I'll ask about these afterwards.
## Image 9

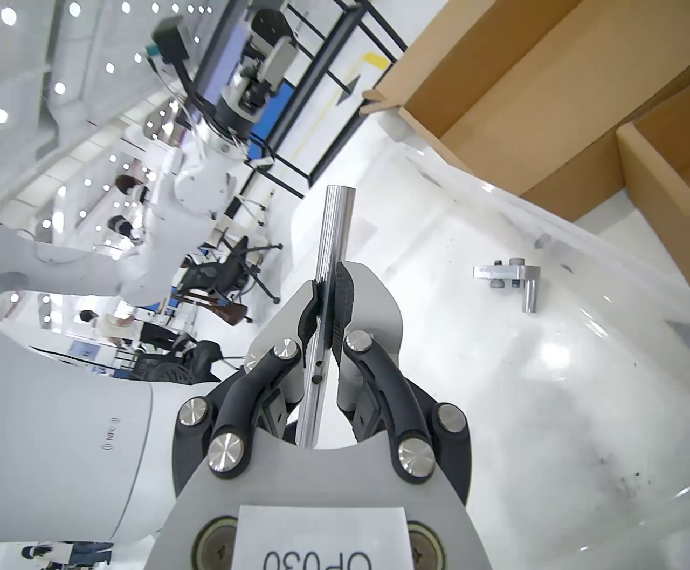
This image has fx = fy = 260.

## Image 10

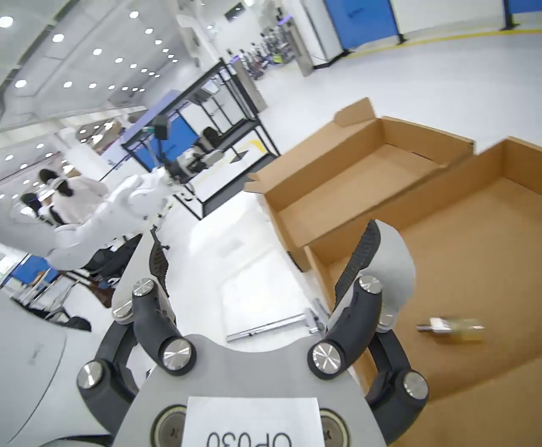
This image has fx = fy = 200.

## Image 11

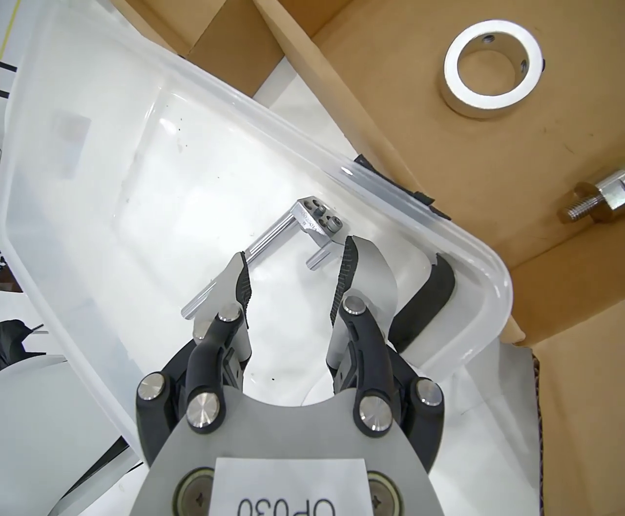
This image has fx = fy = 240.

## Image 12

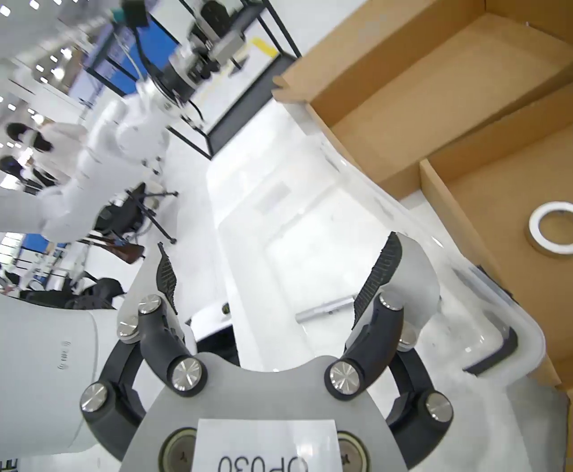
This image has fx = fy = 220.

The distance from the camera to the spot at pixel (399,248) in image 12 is 9.1 cm.
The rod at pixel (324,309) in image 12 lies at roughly 29.3 cm from the camera.
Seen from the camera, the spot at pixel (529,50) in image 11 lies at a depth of 10.9 cm.
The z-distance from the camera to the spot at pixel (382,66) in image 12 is 33.6 cm.
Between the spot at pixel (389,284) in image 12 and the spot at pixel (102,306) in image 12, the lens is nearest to the spot at pixel (389,284) in image 12.
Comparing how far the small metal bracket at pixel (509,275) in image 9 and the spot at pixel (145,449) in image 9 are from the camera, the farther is the spot at pixel (145,449) in image 9.
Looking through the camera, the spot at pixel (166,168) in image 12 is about 293.7 cm away.
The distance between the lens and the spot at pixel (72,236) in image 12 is 51.4 cm.
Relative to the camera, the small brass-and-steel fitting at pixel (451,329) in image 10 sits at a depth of 20.7 cm.
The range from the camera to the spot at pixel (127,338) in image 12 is 7.5 cm.
